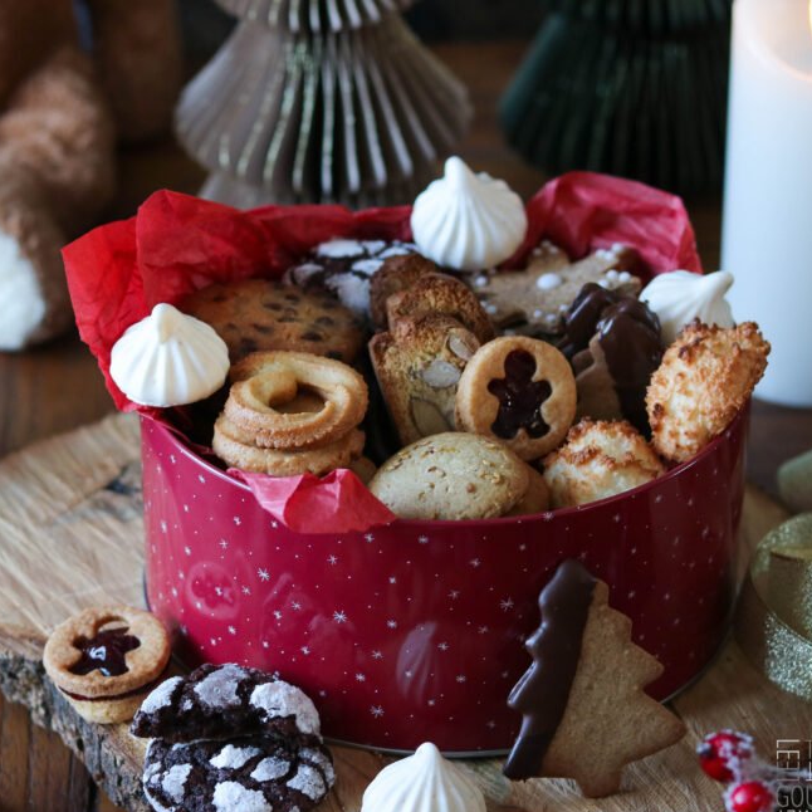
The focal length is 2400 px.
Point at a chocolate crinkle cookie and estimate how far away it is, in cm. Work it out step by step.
Location: (234, 752)
Endpoints: (133, 723), (334, 781)
Size in pixels = √((334 - 133)² + (781 - 723)²) = 209 px
Physical size ≈ 6.1 cm
Distance = focal length × physical size / size in pixels = 2400 × 6.1 / 209 = 70.0 cm
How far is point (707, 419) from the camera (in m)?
0.70
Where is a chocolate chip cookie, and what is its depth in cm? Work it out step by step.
Location: (277, 319)
Endpoints: (181, 303), (365, 334)
Size in pixels = √((365 - 181)² + (334 - 303)²) = 187 px
Physical size ≈ 5.9 cm
Distance = focal length × physical size / size in pixels = 2400 × 5.9 / 187 = 75.7 cm
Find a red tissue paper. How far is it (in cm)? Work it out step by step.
Location: (278, 239)
Endpoints: (78, 317), (690, 229)
Size in pixels = √((690 - 78)² + (317 - 229)²) = 618 px
Physical size ≈ 20.2 cm
Distance = focal length × physical size / size in pixels = 2400 × 20.2 / 618 = 78.4 cm
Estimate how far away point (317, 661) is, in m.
0.71
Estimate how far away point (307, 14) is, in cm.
90.0
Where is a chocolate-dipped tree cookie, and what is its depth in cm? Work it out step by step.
Location: (586, 691)
Endpoints: (573, 559), (591, 797)
Size in pixels = √((591 - 573)² + (797 - 559)²) = 239 px
Physical size ≈ 6.9 cm
Distance = focal length × physical size / size in pixels = 2400 × 6.9 / 239 = 69.3 cm
